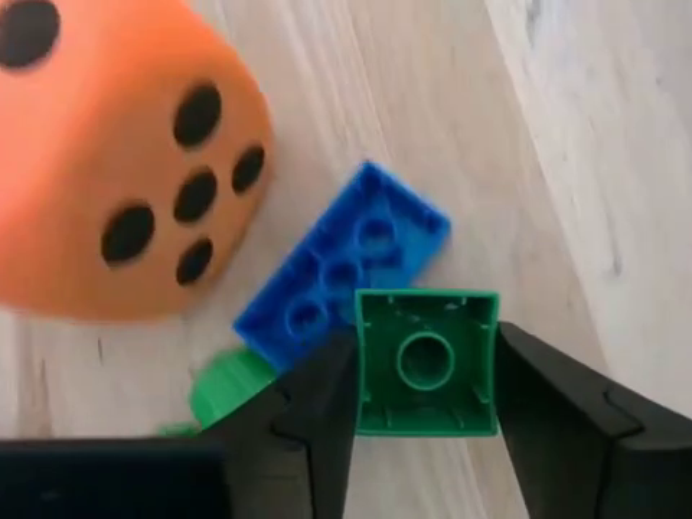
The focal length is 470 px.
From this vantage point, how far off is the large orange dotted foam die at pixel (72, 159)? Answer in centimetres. Estimated at 9.4 centimetres.
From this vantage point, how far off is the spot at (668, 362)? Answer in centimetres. Estimated at 13.2 centimetres.
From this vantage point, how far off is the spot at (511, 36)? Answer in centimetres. Estimated at 16.0 centimetres.
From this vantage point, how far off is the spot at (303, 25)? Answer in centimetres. Estimated at 17.8 centimetres.
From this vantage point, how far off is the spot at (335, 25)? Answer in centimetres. Estimated at 17.5 centimetres.
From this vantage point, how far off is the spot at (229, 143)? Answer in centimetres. Estimated at 12.9 centimetres.
